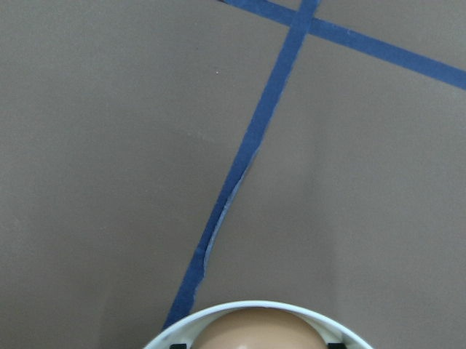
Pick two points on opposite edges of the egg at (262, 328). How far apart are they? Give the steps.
Physical size ≈ 4.8 cm
Edges: (205, 328), (313, 328)
Apparent size = 313 − 205 = 108 px
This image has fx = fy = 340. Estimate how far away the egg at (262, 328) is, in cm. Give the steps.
Depth = focal length × physical size / apparent size = 340 × 4.8 / 108 = 15.1 cm
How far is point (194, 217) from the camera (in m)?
0.179
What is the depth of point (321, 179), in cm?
18.0
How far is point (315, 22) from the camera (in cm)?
19.1
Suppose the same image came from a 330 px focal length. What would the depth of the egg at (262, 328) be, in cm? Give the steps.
Depth = focal length × physical size / apparent size = 330 × 4.8 / 108 = 14.7 cm
